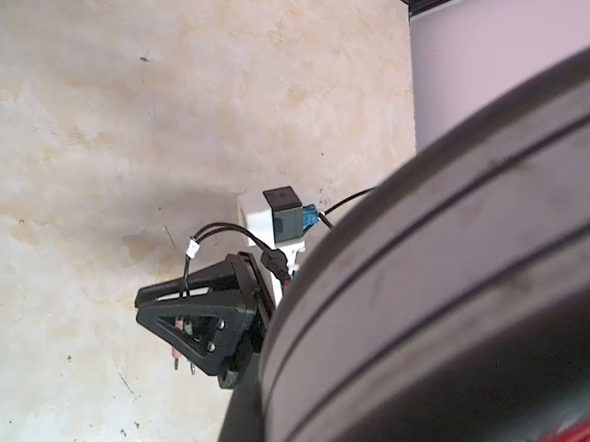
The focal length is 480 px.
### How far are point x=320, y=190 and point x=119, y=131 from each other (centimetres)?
31.7

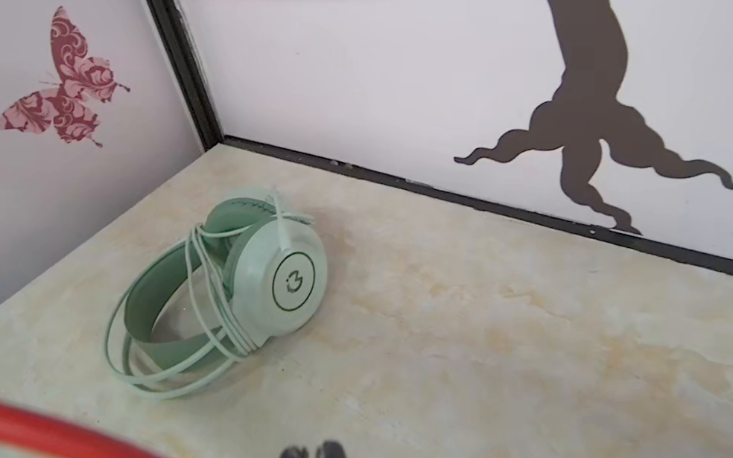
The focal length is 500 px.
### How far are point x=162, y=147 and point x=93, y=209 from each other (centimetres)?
14.5

